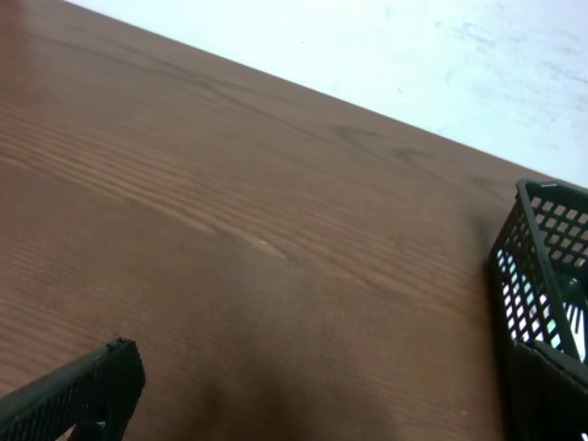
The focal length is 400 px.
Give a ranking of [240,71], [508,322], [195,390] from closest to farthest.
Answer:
[195,390] < [508,322] < [240,71]

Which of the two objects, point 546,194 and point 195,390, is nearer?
point 195,390

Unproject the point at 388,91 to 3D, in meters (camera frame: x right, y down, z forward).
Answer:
(0.136, -0.185, 0.560)

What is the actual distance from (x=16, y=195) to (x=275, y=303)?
0.209 m

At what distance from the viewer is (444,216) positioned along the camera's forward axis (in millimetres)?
430

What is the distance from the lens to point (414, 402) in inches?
10.14

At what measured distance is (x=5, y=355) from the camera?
0.224 metres

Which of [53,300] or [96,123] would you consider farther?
[96,123]

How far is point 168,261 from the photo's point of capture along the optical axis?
29.6 centimetres

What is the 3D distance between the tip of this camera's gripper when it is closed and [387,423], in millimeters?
182

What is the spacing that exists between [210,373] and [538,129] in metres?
0.544

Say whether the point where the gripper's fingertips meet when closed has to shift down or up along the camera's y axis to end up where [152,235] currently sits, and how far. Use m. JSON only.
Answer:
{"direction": "up", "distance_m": 0.022}

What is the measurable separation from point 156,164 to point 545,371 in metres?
0.356

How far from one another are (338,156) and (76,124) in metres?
0.270

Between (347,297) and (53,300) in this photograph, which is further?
(347,297)

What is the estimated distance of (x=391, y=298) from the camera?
32.1cm

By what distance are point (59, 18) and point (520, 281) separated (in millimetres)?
635

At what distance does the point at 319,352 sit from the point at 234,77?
41.6 centimetres

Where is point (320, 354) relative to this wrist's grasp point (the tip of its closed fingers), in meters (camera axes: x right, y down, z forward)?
(0.012, 0.057, 0.173)

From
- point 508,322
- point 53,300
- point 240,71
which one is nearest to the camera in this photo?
point 53,300

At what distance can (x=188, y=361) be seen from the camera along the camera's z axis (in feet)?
0.802

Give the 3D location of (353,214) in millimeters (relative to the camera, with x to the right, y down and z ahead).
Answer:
(59, -5, 392)

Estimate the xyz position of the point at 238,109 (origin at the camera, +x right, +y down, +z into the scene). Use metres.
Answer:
(-0.067, -0.135, 0.490)

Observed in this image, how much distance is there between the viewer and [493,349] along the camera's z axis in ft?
1.004

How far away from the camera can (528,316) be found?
0.881ft

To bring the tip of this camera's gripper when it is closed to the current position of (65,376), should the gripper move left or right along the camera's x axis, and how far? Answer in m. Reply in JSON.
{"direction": "left", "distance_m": 0.047}

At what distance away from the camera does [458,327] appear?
31.5 centimetres
